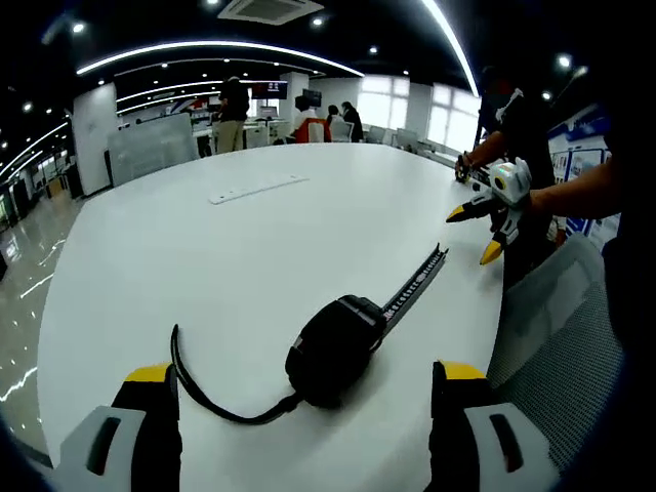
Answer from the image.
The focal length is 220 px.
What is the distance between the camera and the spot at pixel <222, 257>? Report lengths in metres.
around 0.305 metres
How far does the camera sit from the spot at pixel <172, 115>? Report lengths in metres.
around 0.755 metres
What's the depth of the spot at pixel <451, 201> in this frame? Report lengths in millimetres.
around 653 millimetres
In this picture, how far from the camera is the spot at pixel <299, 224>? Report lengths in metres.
around 0.397 metres
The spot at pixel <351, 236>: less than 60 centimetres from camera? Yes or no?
yes
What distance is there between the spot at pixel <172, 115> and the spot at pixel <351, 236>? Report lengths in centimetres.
around 114.3 centimetres
